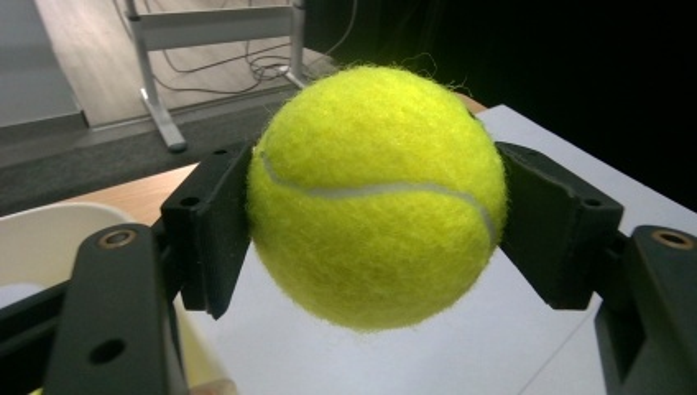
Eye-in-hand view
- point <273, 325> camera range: 282 mm
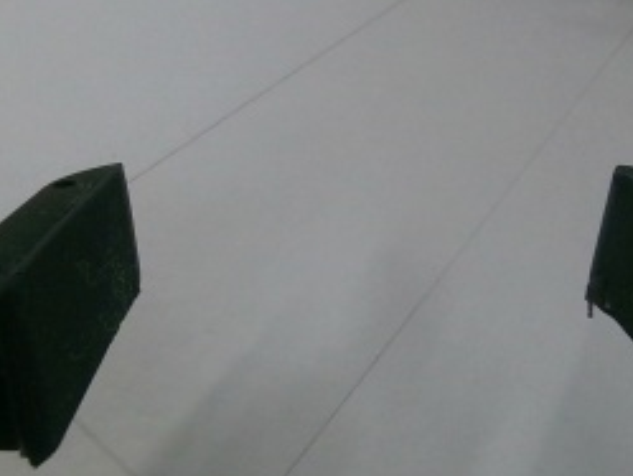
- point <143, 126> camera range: 186 mm
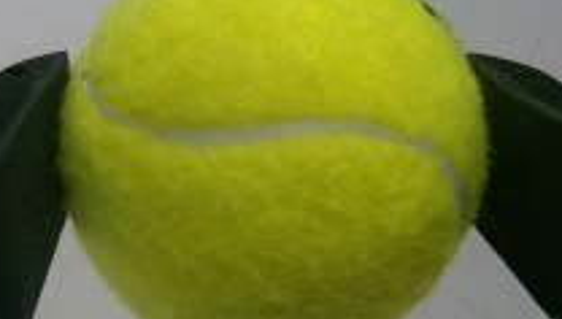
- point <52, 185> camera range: 93 mm
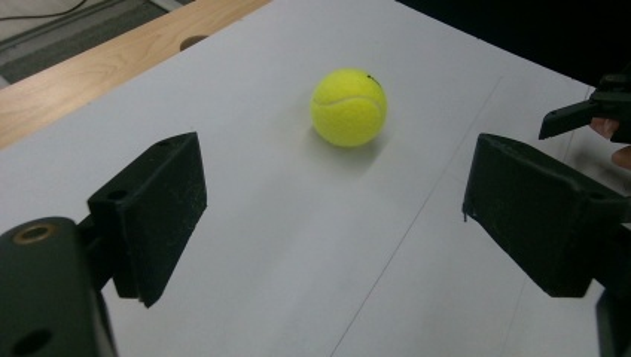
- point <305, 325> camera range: 211 mm
